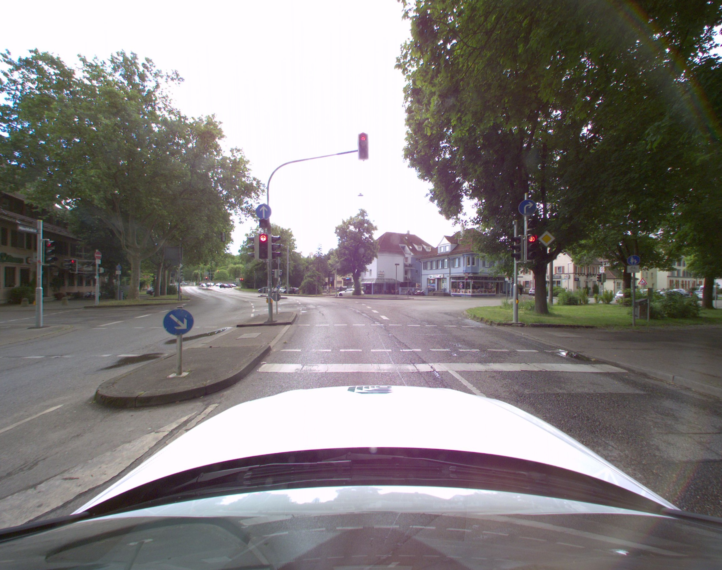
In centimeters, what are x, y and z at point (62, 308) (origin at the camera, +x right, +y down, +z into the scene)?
(-2121, 173, 1886)

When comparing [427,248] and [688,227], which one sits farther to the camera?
[427,248]

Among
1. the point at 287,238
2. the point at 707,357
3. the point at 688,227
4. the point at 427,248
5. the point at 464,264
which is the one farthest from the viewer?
the point at 287,238

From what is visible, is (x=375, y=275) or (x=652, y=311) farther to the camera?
(x=375, y=275)

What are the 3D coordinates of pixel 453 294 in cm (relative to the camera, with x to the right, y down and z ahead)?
(1511, 191, 4652)

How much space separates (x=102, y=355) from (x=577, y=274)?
62.5 m

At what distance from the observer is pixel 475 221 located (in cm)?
1641

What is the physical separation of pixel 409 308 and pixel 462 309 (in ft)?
12.2

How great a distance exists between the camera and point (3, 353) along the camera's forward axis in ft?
21.1

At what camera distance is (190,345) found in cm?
721

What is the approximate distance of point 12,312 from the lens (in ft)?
56.7

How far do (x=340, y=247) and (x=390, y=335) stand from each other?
93.8 feet

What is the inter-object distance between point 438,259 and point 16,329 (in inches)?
1911

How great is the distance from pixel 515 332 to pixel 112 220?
3000 cm

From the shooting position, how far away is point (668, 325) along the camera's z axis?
11.5 meters

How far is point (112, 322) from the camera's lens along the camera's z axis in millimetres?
12235

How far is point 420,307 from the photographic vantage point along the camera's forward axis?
20.2 meters

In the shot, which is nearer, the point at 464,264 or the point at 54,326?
the point at 54,326

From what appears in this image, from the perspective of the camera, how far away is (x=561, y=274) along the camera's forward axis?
169 feet

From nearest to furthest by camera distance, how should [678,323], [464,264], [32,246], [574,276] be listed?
1. [678,323]
2. [32,246]
3. [464,264]
4. [574,276]

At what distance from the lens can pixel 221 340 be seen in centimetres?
747

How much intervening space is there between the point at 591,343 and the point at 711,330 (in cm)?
752

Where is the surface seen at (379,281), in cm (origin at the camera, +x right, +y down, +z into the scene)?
(276, -43, 5603)
